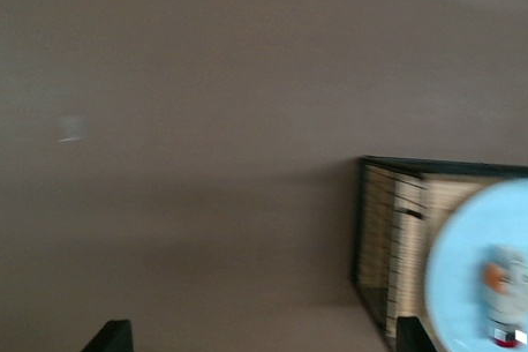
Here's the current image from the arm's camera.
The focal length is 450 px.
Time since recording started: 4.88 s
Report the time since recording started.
The time since recording started is 4.88 s.
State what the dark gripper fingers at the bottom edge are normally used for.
They are normally used to grasp and hold objects.
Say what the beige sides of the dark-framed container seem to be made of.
Woven fibre, like wicker
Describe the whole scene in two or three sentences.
A mostly bare, brownish-grey surface fills the view. On the right, a dark-framed container with beige woven-looking sides is partly in view, with a round light blue item and a small white, orange and red object in front of or on it. Two dark gripper tips show at the bottom edge.
How far away from the viewer does the point located at (506, 291) sit? Use inches.
15.1 inches
From the wrist camera, does the point located at (506, 291) show up left or right of the gripper?
right
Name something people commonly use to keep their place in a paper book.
A bookmark
